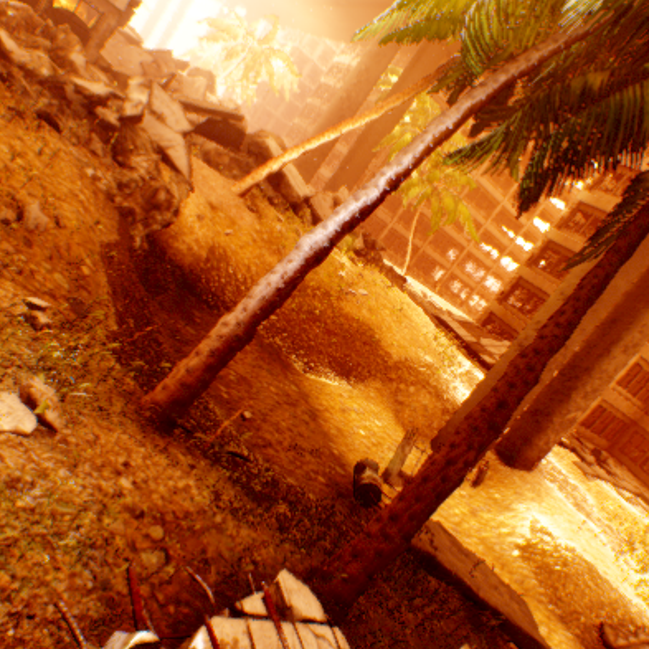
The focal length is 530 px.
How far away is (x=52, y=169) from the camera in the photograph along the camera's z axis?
1006 cm

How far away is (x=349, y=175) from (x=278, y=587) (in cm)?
3431

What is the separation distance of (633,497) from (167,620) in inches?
972

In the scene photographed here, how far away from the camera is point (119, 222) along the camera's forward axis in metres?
11.7

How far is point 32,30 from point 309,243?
1184 centimetres

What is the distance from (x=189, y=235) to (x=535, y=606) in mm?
12826

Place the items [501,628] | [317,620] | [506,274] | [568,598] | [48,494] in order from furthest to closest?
1. [506,274]
2. [568,598]
3. [501,628]
4. [317,620]
5. [48,494]

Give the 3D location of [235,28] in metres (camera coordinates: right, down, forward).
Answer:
(-7.40, -25.27, 46.73)

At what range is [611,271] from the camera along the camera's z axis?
6.89m

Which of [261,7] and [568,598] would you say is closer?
[568,598]

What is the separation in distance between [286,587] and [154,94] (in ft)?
50.6

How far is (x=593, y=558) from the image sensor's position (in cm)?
1354

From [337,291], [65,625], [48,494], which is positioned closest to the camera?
[65,625]

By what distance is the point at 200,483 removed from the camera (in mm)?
5862

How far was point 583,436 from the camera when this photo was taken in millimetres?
28838

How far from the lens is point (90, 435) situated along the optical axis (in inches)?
204

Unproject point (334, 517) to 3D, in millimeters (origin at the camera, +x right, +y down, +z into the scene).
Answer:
(207, 3339, 9039)

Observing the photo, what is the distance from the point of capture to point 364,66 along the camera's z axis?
3351 centimetres

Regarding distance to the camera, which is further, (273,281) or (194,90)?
(194,90)

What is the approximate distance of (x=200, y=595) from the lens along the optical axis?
14.7 feet

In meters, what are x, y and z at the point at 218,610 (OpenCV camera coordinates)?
(-0.81, 2.24, 4.17)

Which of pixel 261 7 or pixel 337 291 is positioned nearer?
pixel 337 291

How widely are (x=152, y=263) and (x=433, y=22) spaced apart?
8577 millimetres
